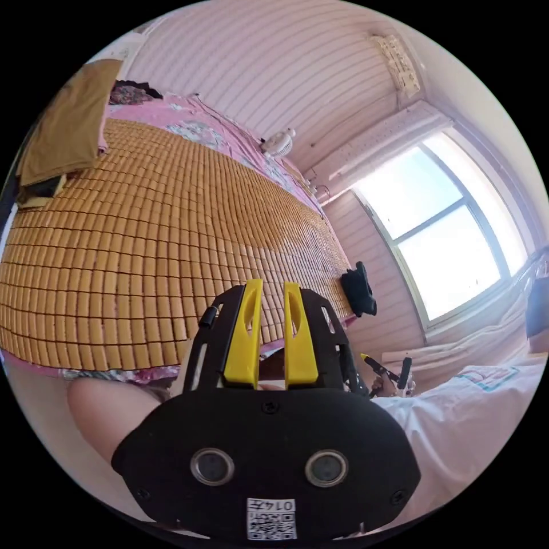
Operator: Determine whether the spot at (269, 297) is positioned at a distance of less than 20 centimeters from the camera. (yes/no)
Robot: No
Operator: Camera-to-pink sheet @ (228, 138) range? Round it. Use a full sentence. Write 'not visible' for anything that's not in the picture.
Robot: The estimated depth of the pink sheet @ (228, 138) from the camera is 76 centimeters.
Operator: Which is closer to the camera if you compare the bamboo mat @ (149, 239) and the spot at (369, 216)? Use a full sentence. Write 'not visible' for anything that's not in the picture.
Robot: In the comparison between the bamboo mat @ (149, 239) and the spot at (369, 216), the closer to the camera is the bamboo mat @ (149, 239).
